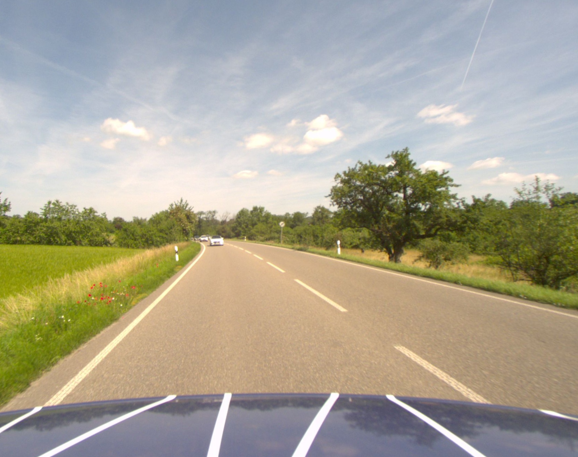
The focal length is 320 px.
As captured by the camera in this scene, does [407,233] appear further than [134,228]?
No

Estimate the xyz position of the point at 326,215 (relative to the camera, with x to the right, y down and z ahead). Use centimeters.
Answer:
(834, -296, 8121)

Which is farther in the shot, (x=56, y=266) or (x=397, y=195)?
(x=397, y=195)

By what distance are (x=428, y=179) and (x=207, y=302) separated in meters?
20.6

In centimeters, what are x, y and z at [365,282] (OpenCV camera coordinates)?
(224, 170, 1045)

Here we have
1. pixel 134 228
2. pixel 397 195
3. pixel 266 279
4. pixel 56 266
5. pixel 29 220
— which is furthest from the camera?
pixel 134 228

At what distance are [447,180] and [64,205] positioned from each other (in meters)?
44.1

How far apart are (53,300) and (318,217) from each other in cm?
7136

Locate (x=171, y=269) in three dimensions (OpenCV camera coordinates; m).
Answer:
(-5.06, 1.77, 12.71)

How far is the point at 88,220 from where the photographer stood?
137 ft

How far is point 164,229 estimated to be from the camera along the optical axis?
50.1 meters

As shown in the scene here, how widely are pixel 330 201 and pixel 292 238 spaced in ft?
162

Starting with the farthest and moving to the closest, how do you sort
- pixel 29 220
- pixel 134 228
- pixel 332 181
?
1. pixel 134 228
2. pixel 29 220
3. pixel 332 181

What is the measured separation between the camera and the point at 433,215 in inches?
829

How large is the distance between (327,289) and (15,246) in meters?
41.1

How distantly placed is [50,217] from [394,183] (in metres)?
42.7

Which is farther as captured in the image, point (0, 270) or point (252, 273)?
point (0, 270)

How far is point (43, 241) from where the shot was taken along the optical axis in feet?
123

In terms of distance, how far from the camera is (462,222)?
811 inches

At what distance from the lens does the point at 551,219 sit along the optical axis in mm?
15494

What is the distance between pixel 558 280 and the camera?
1539 centimetres

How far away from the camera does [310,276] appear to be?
11.6m

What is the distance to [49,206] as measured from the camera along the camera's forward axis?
3859 centimetres
